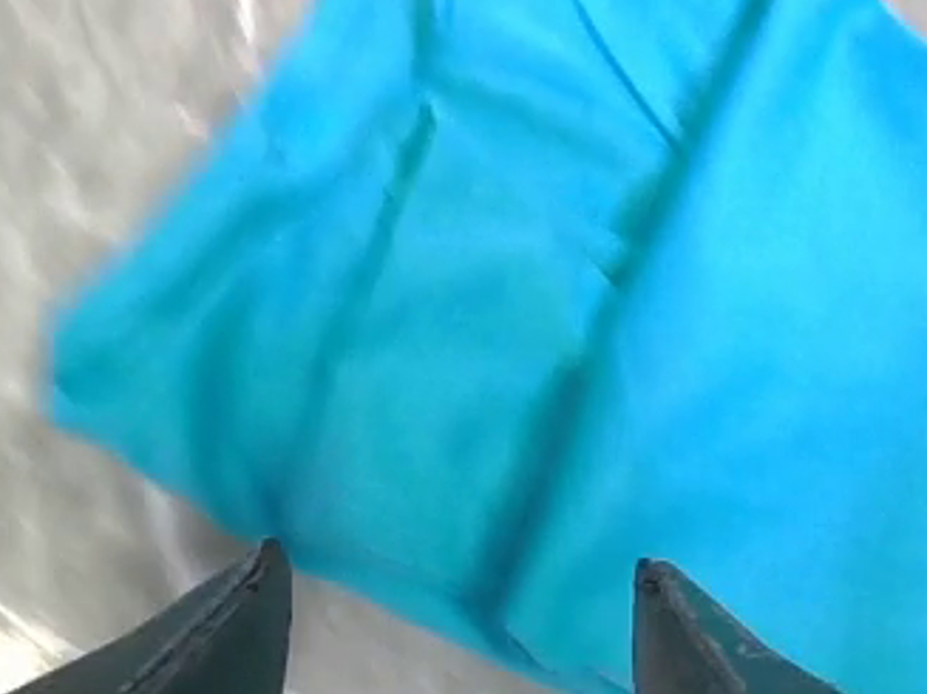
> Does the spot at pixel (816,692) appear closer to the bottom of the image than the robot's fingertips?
Yes.
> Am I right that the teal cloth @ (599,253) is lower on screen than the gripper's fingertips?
No.
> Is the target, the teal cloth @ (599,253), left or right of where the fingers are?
Right for the teal cloth @ (599,253).
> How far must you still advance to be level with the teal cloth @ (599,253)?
149 mm or so.
